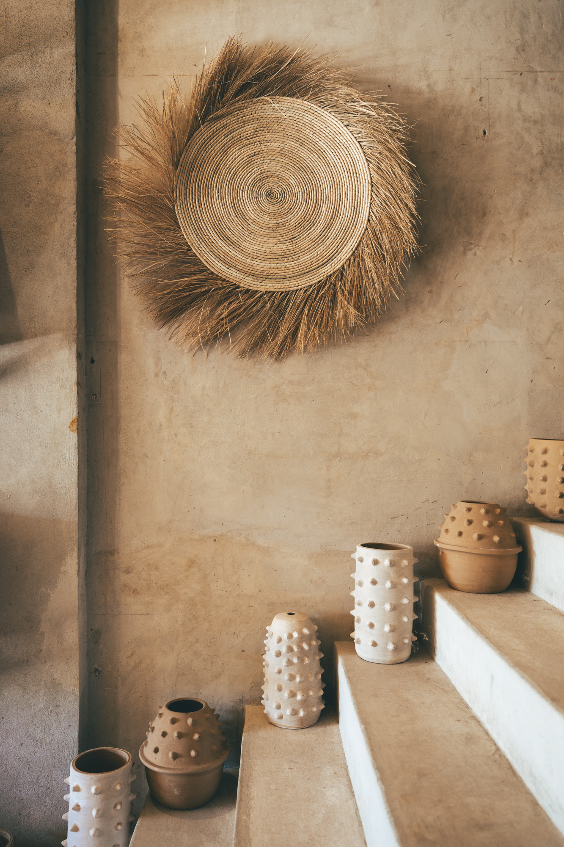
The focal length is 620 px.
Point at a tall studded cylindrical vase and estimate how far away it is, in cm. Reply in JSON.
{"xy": [383, 602], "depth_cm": 163.1}
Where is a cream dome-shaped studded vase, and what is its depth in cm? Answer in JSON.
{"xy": [292, 671], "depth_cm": 163.9}
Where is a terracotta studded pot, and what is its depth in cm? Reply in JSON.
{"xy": [184, 754], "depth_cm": 155.5}
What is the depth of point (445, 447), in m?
1.873
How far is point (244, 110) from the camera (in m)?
1.791
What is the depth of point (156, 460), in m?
1.858
